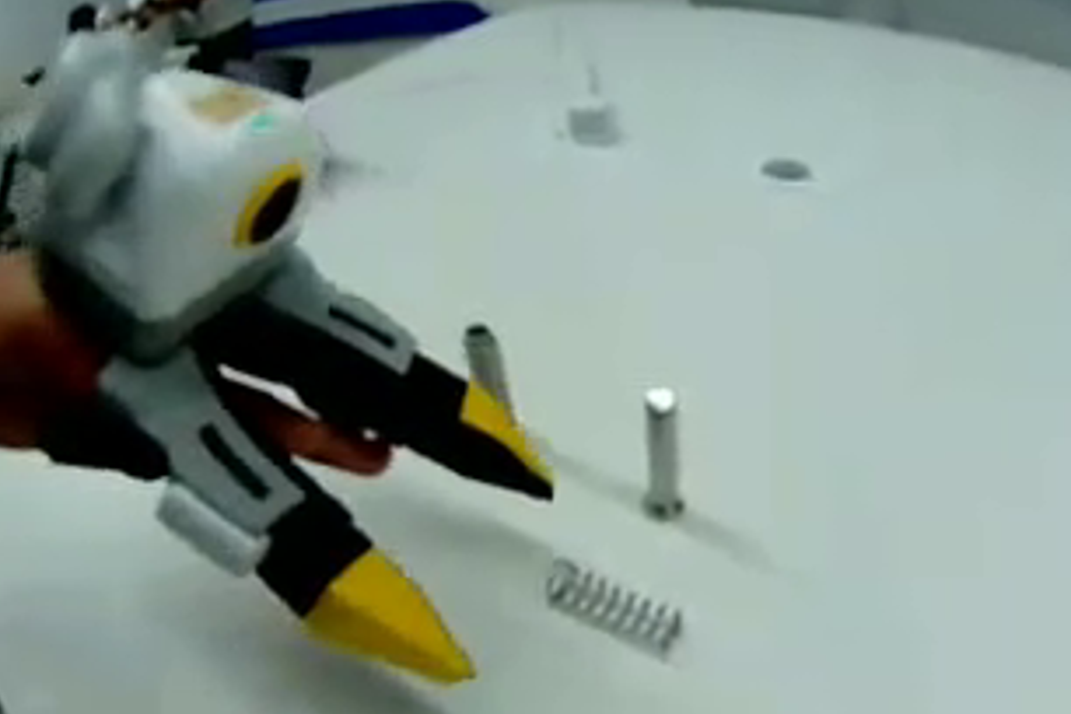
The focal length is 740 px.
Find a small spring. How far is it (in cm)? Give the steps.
Position in the image: (579, 593)
Edge pixels: (546, 578), (678, 635)
Size in the image = √((678 − 546)² + (635 − 578)²) = 144 px
Physical size ≈ 5.4 cm
Depth = focal length × physical size / size in the image = 740 × 5.4 / 144 = 27.8 cm
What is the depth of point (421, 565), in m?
0.297
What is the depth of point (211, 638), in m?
0.285
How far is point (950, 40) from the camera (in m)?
0.783
